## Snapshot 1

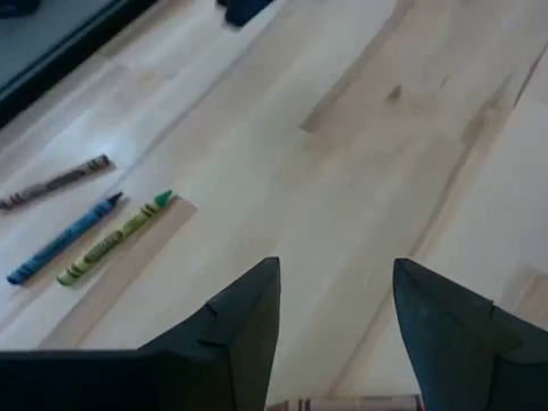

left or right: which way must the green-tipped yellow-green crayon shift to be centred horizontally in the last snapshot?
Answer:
Right
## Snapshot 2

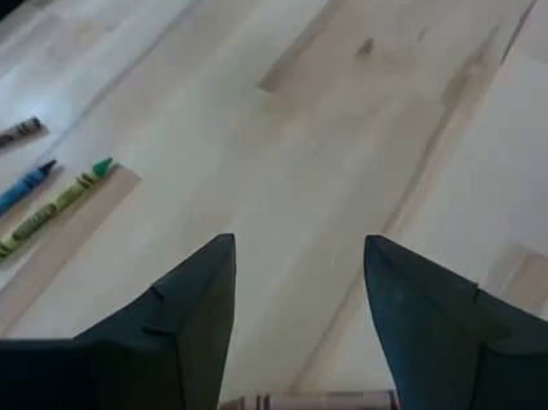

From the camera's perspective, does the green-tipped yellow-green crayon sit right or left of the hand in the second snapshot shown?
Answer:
Left
